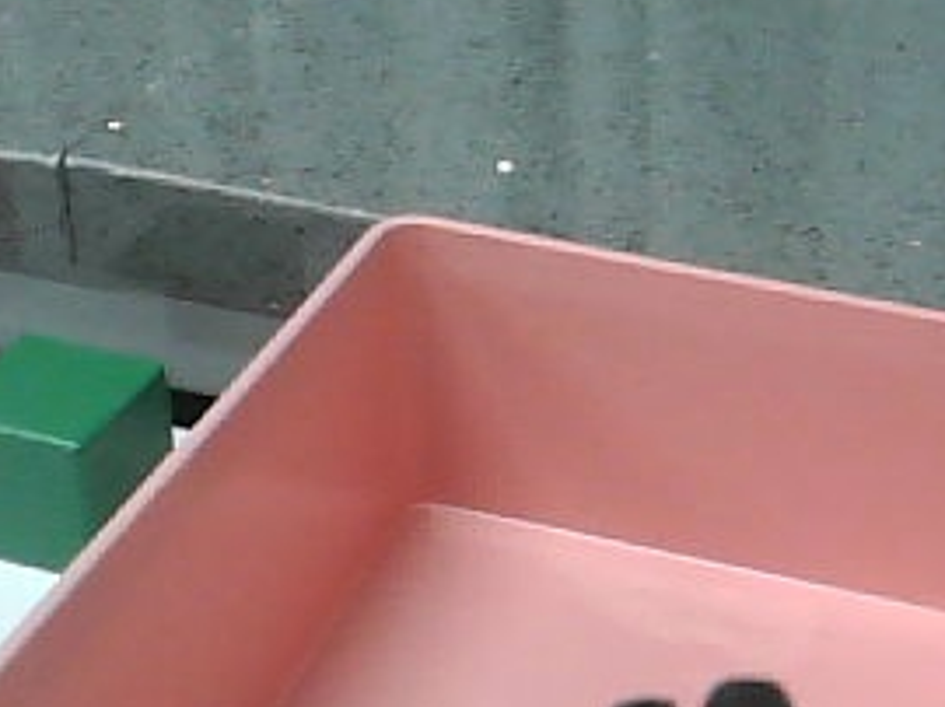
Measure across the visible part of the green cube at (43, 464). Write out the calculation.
Real size ~ 6.7 cm
Opposite edges: (21, 563), (70, 344)
Size in pixels = sqrt((70 - 21)**2 + (563 - 344)**2) = 224 px
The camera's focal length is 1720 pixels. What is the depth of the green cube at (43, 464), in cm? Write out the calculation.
Depth = focal length * real size / size in pixels = 1720 * 6.7 / 224 = 51.4 cm
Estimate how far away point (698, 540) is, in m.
0.540
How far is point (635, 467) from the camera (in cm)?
53.0
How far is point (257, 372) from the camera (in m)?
0.433
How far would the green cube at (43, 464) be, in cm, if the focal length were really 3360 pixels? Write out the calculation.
Depth = focal length * real size / size in pixels = 3360 * 6.7 / 224 = 100.5 cm
